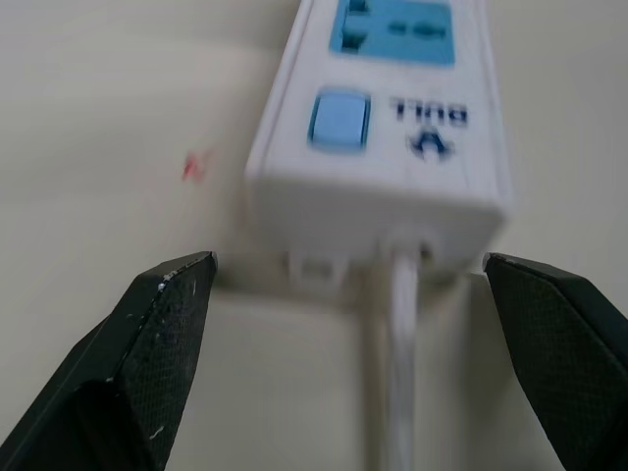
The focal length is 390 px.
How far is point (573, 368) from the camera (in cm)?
6.8
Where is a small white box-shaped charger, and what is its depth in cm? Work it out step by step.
Pixel: (378, 154)
Endpoints: (257, 134), (502, 134)
Apparent size = 502 - 257 = 245 px
Real size ≈ 5.5 cm
Distance from the camera = focal length * real size / apparent size = 390 * 5.5 / 245 = 8.8 cm
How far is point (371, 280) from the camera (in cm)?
9.8
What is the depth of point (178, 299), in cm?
7.5
